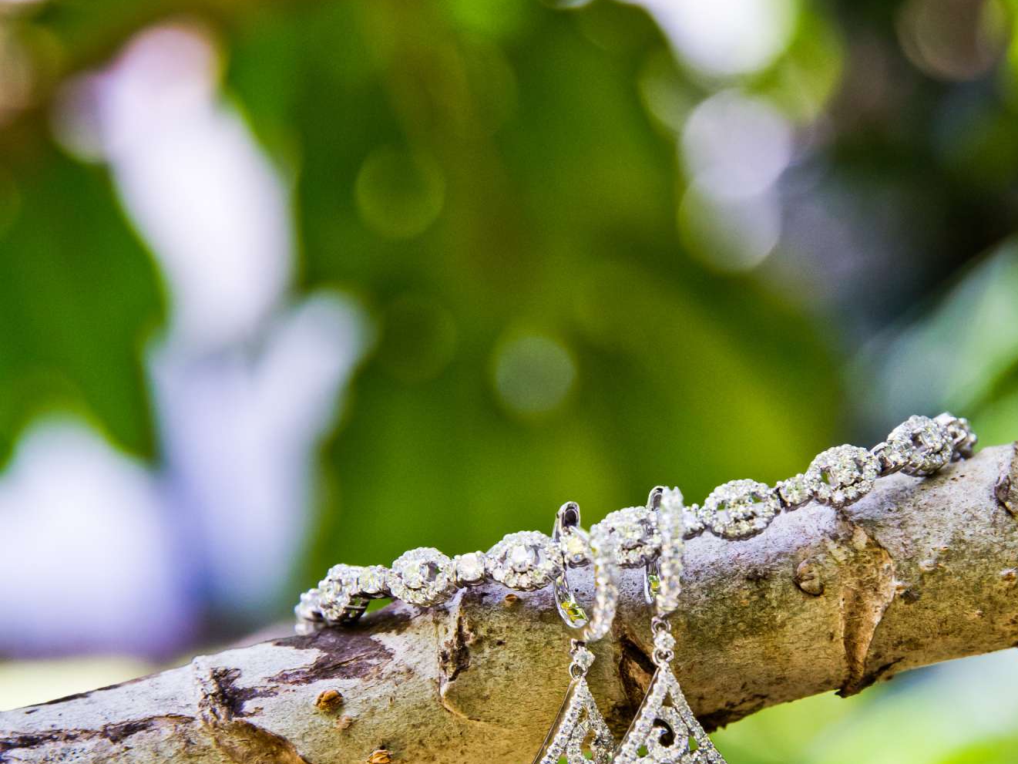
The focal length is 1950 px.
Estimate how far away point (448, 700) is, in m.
0.172
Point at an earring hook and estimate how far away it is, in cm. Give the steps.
Position in the image: (601, 567)
Edges: (576, 500), (592, 641)
Size in the image = √((592 - 576)² + (641 - 500)²) = 142 px
True size ≈ 1.3 cm
Distance from the camera = focal length · true size / size in the image = 1950 · 1.3 / 142 = 17.9 cm
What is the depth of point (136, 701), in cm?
16.9
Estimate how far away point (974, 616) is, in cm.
17.5
